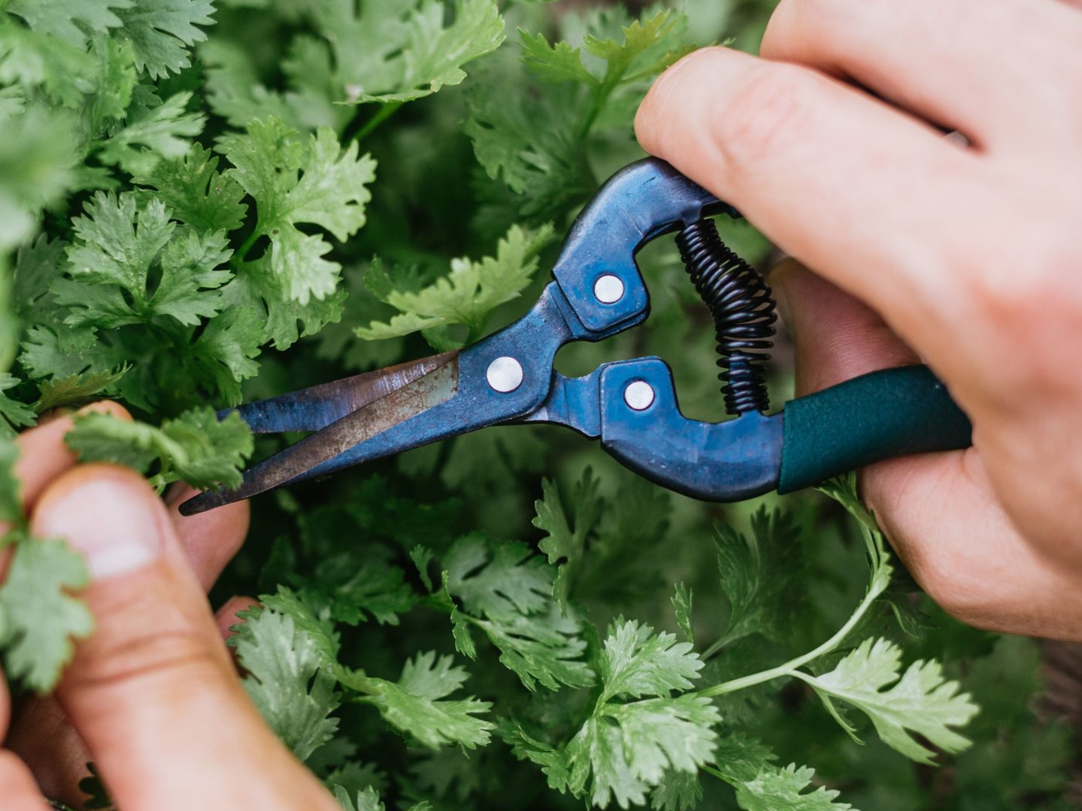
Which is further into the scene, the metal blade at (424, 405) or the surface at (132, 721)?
metal blade at (424, 405)
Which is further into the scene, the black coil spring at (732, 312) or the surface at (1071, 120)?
black coil spring at (732, 312)
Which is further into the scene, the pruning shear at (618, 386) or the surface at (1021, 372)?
pruning shear at (618, 386)
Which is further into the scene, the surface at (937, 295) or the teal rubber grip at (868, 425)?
teal rubber grip at (868, 425)
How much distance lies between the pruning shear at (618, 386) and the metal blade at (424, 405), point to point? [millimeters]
38
